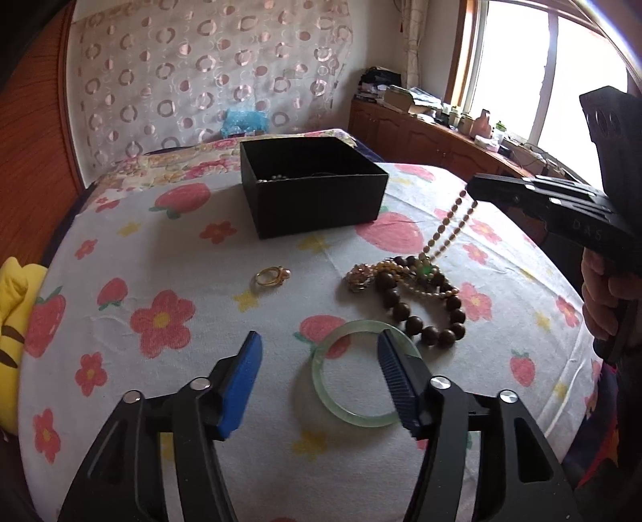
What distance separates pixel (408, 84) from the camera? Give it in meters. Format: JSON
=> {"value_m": 1.539}
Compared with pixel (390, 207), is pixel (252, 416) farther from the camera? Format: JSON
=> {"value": false}
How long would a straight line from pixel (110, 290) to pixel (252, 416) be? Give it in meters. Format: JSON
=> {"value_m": 0.164}
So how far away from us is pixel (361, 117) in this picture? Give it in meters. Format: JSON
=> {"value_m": 1.864}
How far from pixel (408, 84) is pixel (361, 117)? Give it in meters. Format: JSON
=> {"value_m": 0.546}
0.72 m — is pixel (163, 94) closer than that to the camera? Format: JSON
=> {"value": false}
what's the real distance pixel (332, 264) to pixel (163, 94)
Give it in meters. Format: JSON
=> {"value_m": 2.040}
